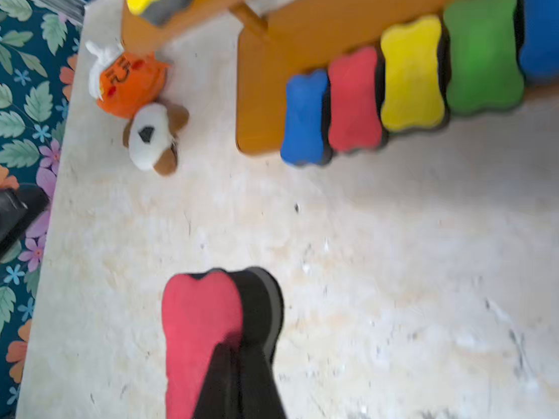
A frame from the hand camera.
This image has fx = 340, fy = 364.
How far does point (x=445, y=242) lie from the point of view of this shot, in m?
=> It's 0.241 metres away.
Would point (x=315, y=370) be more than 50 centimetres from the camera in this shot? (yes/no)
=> No
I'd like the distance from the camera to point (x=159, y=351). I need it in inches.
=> Somewhere near 14.3 inches.
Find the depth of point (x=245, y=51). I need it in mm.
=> Depth: 335 millimetres.
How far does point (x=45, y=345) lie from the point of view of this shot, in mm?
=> The depth is 489 millimetres.
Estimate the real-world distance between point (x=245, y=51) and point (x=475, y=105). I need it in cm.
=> I get 21.6 centimetres.
